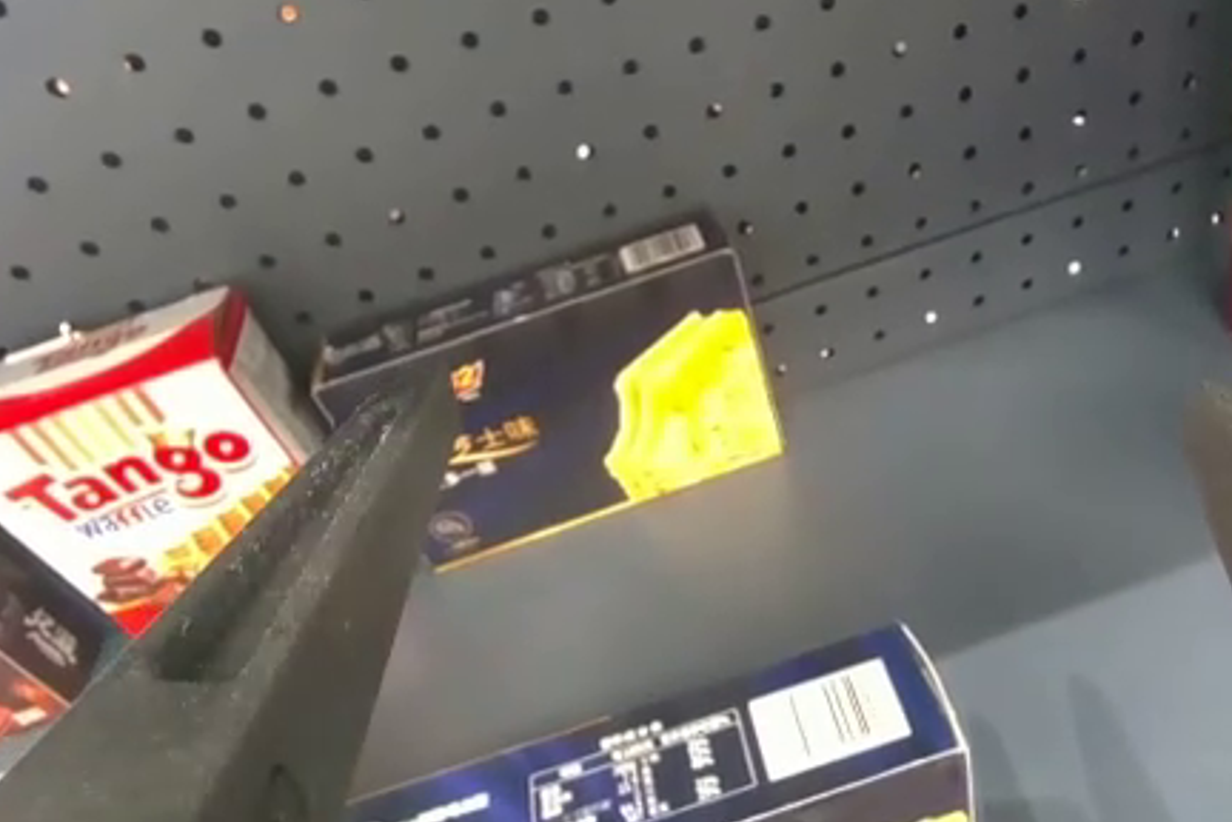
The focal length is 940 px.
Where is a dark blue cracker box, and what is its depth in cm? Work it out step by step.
Pixel: (748, 812)
Endpoints: (412, 783), (968, 783)
Size in pixels = 968 - 412 = 556 px
Physical size ≈ 11.3 cm
Depth = focal length × physical size / size in pixels = 940 × 11.3 / 556 = 19.1 cm
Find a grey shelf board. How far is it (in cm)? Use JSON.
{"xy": [976, 509], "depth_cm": 35.4}
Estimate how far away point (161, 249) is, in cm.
30.7
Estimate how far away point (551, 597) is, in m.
0.362
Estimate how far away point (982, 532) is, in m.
0.347
